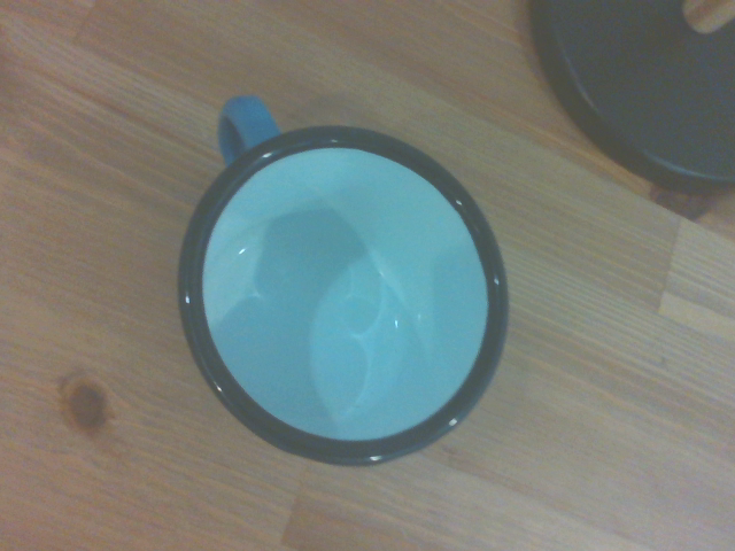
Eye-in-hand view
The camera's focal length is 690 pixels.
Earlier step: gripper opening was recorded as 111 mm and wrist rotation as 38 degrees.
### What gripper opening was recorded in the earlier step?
111 mm

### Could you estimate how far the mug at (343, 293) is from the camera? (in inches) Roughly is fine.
Looks like 10 in.

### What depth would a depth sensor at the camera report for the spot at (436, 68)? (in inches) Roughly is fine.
Roughly 12 in from the viewpoint.

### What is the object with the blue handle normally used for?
Holding drinks

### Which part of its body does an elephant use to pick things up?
An elephant uses its trunk to pick things up.

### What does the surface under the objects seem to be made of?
Wood

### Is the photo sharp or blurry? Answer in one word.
Blurry

